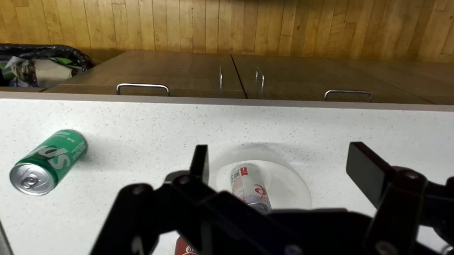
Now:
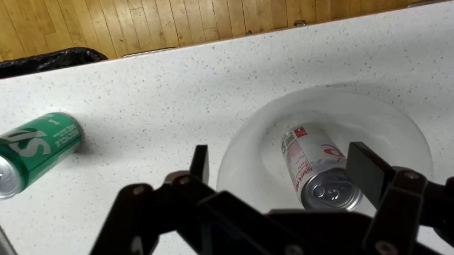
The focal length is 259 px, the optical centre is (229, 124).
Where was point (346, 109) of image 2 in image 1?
[275, 158]
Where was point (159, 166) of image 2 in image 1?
[141, 177]
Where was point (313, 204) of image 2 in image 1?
hidden
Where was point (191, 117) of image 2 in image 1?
[172, 148]
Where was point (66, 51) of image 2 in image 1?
[52, 46]
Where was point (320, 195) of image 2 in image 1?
hidden
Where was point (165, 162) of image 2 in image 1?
[146, 175]
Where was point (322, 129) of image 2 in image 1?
[258, 168]
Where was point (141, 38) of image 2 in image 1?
[118, 32]
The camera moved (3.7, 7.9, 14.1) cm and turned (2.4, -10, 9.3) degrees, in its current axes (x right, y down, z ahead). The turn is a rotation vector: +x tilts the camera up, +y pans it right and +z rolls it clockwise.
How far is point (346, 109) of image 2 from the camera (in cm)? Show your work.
In image 1: (275, 158)
Lens distortion: small
Corrected for the turn = (275, 158) rotated by (-2.4, 10, -9.3) degrees = (330, 159)
Shift in y = 159 - 109 = 50 px
Pixels from centre = 159 - 124 = 35 px
Depth = (focal length · move down - pixels from centre · move ahead) / shift = (259 · 7.9 - 35 · 14.1) / 50 = (2046.1 - 493.5) / 50 = 1552.6 / 50 = 31.1 cm
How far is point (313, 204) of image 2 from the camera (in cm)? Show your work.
In image 1: hidden, so can't triangulate
Estimated depth ≈ 23.9 cm
